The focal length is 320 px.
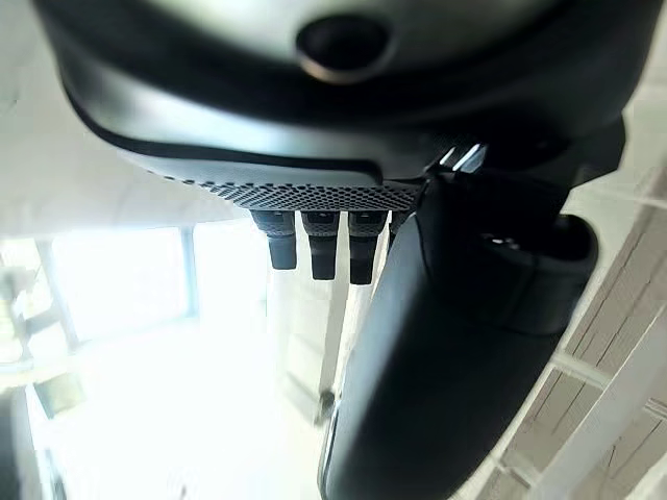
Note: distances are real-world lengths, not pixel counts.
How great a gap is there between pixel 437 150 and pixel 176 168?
5.3 centimetres

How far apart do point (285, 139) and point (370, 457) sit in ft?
0.237

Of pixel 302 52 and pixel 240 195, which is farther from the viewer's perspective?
pixel 240 195

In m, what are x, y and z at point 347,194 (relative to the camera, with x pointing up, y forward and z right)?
(0.018, 0.083, 0.000)

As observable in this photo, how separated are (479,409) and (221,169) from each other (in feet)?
0.239

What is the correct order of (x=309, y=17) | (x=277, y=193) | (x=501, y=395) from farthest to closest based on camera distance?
(x=277, y=193), (x=501, y=395), (x=309, y=17)

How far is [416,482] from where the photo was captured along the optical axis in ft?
0.246

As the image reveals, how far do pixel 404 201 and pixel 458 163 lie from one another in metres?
0.025

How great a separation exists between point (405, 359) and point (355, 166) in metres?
0.040

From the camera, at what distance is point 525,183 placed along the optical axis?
2.23 inches

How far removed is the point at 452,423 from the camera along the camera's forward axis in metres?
0.066

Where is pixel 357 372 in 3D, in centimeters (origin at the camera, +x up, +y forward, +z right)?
(-2.6, 7.5, 0.2)

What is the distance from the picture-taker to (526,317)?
0.055 meters

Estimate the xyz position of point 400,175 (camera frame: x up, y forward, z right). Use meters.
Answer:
(0.018, 0.066, 0.011)

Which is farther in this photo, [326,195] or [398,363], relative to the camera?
[326,195]

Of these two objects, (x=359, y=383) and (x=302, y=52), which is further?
(x=359, y=383)

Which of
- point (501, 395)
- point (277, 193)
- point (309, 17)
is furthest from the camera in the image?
point (277, 193)

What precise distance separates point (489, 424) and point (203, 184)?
85 millimetres

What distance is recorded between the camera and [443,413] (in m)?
0.066

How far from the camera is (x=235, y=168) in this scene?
6.7cm

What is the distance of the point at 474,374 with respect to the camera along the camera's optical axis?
0.197 ft

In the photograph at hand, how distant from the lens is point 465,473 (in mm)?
74

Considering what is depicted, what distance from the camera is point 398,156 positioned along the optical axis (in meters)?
0.062
